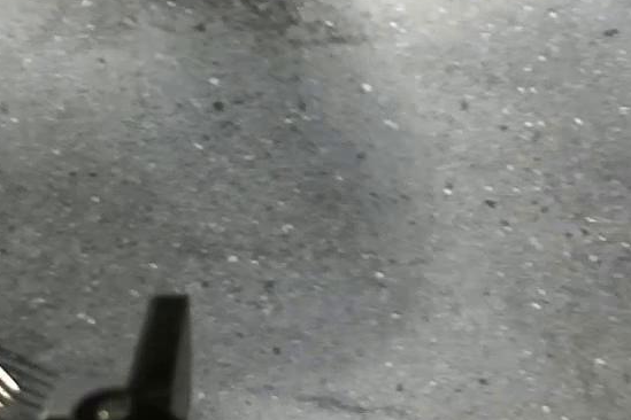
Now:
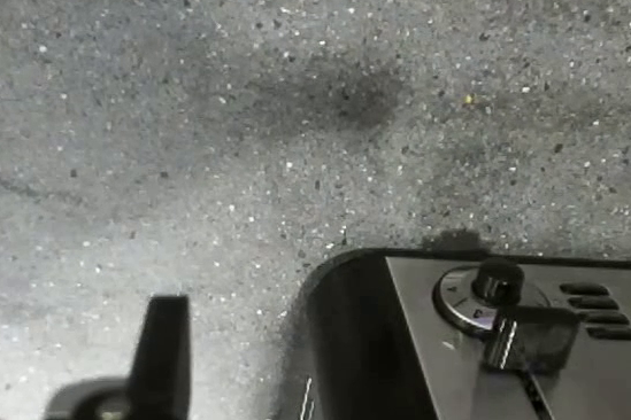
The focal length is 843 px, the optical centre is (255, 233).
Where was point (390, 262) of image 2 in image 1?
out of view
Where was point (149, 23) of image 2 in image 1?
[471, 243]
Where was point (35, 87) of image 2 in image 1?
[369, 310]
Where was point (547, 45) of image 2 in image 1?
out of view
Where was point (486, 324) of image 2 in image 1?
out of view
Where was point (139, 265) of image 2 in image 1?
out of view
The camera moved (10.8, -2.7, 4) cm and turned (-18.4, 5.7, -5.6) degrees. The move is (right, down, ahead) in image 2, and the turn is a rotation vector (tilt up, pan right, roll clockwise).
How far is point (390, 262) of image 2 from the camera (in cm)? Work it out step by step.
Same point in image 1: out of view, so can't triangulate
Depth ~ 39.7 cm
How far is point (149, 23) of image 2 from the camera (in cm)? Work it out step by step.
Same point in image 1: (471, 243)
Lens distortion: small
With the camera's turn undone = (471, 243) rotated by (18.4, -5.7, 5.6) degrees = (402, -15)
Parallax in x = 402 - 149 = 253 px
Pixels from centre = 402 - 255 = 147 px
Depth = (focal length * move right - pixels from centre * move ahead) / parallax = (843 * 10.8 - 147 * 4) / 253 = (9104.4 - 588) / 253 = 8516.4 / 253 = 33.7 cm
